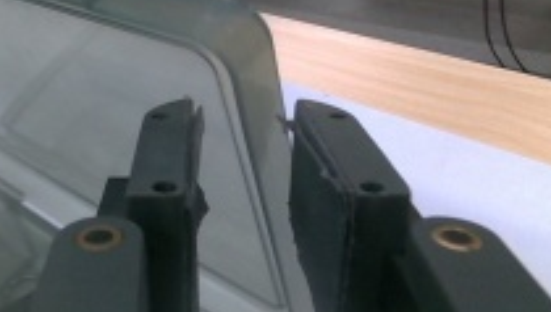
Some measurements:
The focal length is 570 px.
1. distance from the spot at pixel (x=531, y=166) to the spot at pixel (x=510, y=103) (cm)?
8.4 cm
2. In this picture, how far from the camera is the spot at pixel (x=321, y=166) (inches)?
3.4 in
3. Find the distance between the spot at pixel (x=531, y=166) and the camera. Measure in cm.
29.9 cm
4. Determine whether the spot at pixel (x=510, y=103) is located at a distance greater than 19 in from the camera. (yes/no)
no
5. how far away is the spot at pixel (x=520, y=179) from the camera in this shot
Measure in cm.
29.2 cm
